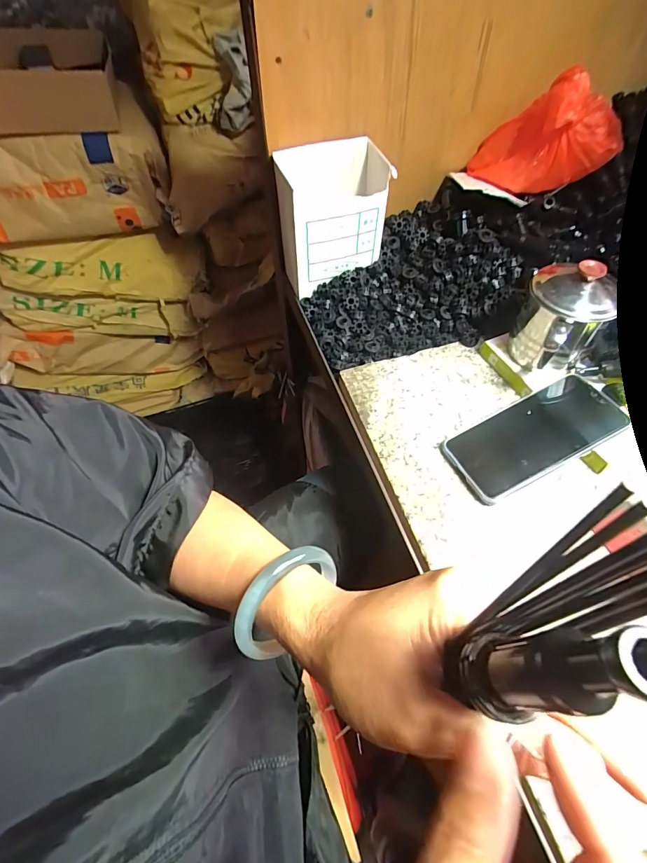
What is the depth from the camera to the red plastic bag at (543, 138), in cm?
45.6
